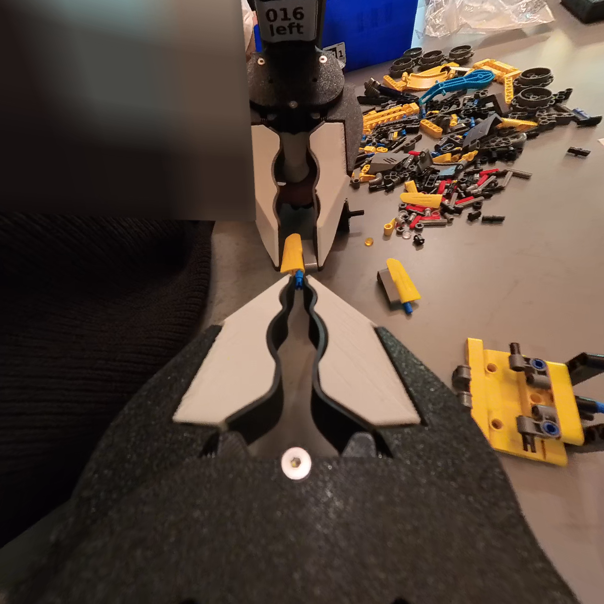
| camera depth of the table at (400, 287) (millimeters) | 196 |
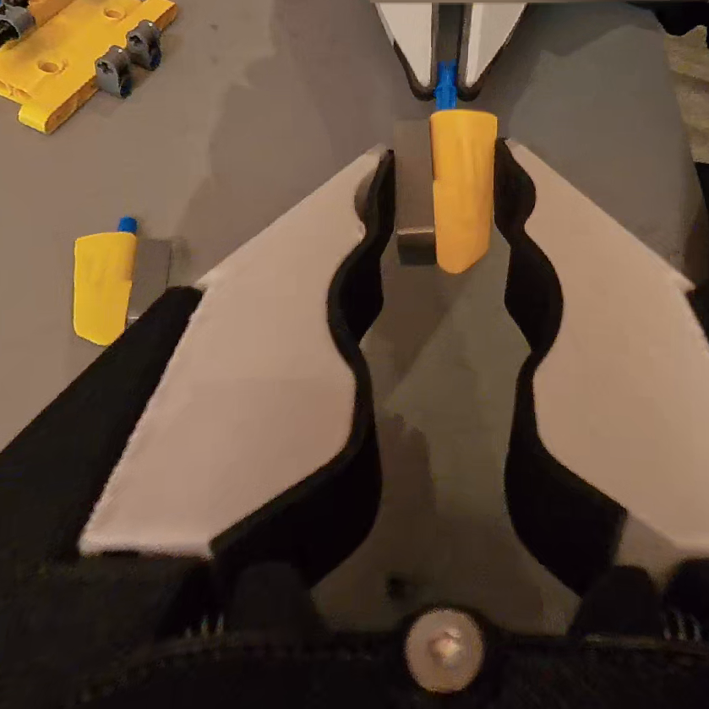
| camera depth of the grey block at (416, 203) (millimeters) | 137 |
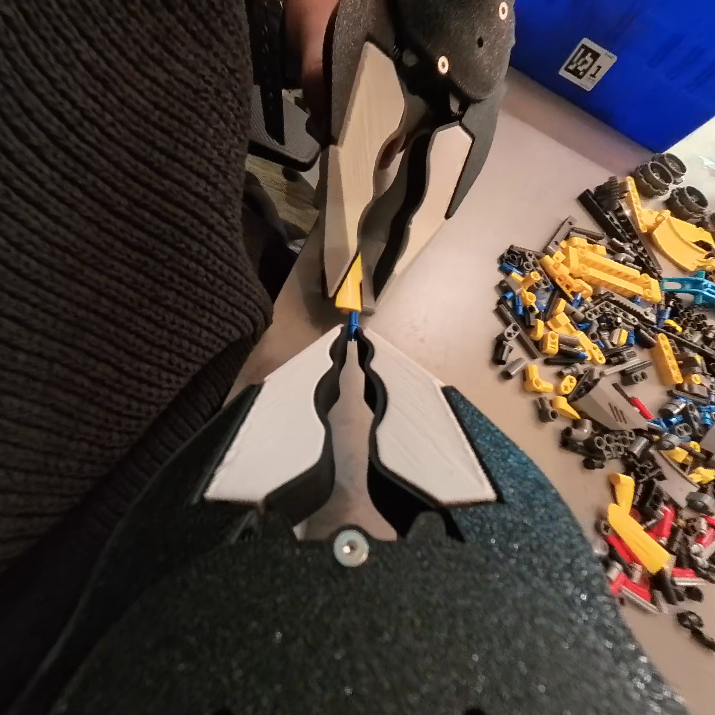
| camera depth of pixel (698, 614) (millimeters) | 171 |
